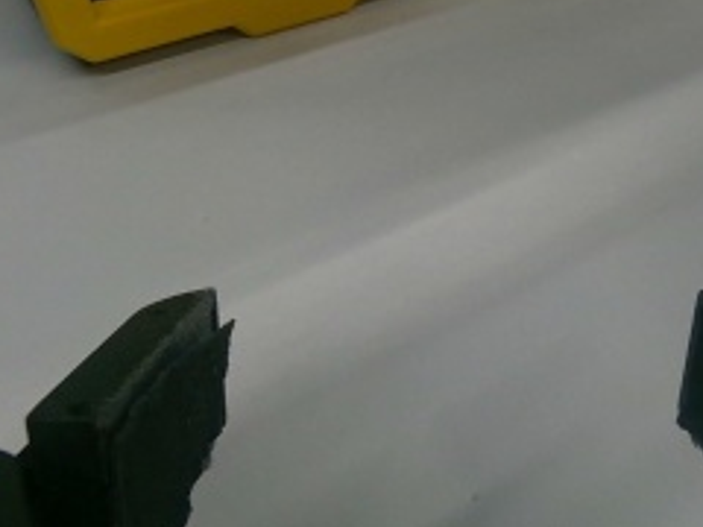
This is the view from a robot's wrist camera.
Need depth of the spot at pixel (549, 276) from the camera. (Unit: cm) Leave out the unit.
21.6

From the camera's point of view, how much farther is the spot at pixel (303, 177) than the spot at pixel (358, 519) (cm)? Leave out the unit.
7.8

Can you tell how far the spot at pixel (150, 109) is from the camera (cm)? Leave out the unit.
26.6

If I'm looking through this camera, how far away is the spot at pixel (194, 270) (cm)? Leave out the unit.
21.6

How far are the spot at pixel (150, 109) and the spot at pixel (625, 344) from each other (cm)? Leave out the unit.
20.2

